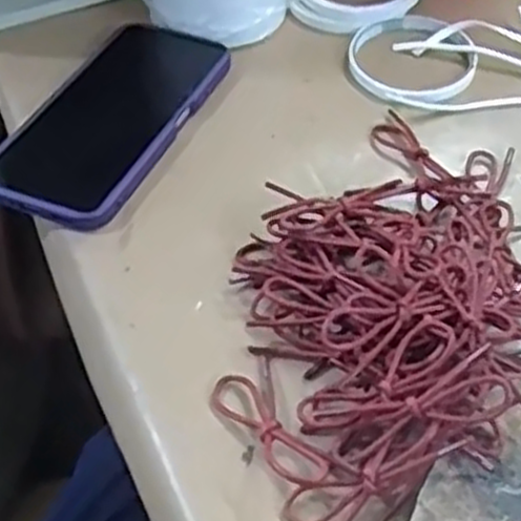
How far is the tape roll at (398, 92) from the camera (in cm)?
53.7
